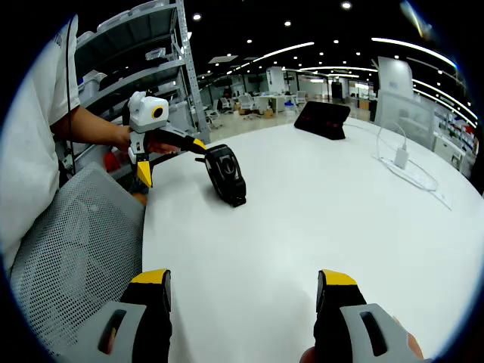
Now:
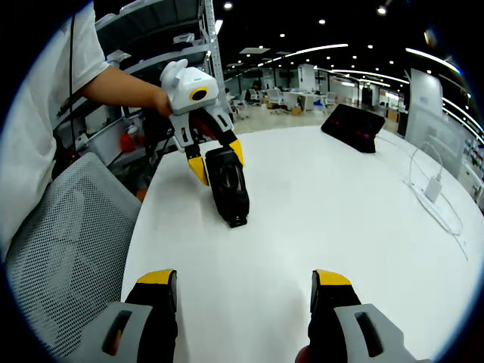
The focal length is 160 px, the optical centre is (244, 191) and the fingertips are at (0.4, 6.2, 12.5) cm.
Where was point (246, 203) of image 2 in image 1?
[243, 186]
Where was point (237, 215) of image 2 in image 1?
[237, 196]
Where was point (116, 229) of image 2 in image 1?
[123, 234]
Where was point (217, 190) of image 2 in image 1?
[219, 178]
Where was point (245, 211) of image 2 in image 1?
[243, 193]
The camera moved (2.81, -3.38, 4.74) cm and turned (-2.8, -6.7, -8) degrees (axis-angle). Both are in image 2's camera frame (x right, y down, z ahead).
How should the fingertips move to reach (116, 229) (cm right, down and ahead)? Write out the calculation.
Match in image 1: (123, 234)
Lens distortion: too large to triangulate
Depth: about 21.8 cm
Right of the camera: about -23.7 cm
Down from the camera: about 7.0 cm
From the fingertips = (right, down, depth) - fingertips = (-23.7, 7.0, 21.8) - (0.4, 6.2, 12.5) = (-24.1, 0.8, 9.3) cm
Would closing now pinch that exact spot? no
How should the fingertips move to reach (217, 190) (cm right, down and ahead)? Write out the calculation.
Match in image 1: (219, 178)
Lens distortion: small
With the camera's turn undone = (219, 178) rotated by (2.8, 6.7, 8) degrees = (240, 168)
Shift in x = 240 - 217 = 23 px
Pixels from centre = 240 - 244 = -4 px
Depth = (focal length * move right - pixels from centre * move ahead) / shift = (160 * 2.81 - (-4) * 4.74) / 23 = (449.6 - (-18.96)) / 23 = 468.56 / 23 = 20.4 cm
Right of the camera = (x - centre x) * depth / focal length = (217 - 244) * 20.4 / 160 = -3.4 cm
Down from the camera = (y - centre y) * depth / focal length = (190 - 191) * 20.4 / 160 = -0.1 cm
From the fingertips = (right, down, depth) - fingertips = (-3.4, -0.1, 20.4) - (0.4, 6.2, 12.5) = (-3.8, -6.3, 7.9) cm
Would closing now pinch that exact spot? no
